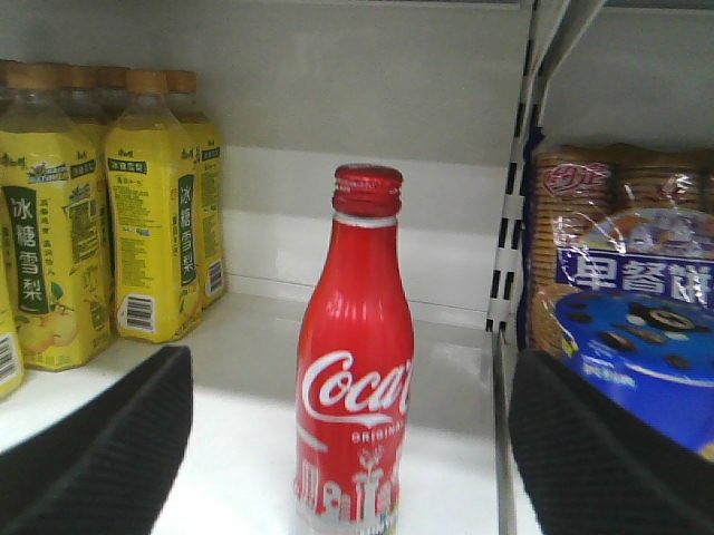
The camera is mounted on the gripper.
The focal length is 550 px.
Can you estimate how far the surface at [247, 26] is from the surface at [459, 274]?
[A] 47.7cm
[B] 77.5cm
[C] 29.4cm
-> [C]
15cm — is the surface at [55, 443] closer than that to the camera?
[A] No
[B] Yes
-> [B]
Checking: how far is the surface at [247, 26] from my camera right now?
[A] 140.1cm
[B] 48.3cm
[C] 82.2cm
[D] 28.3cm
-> [B]
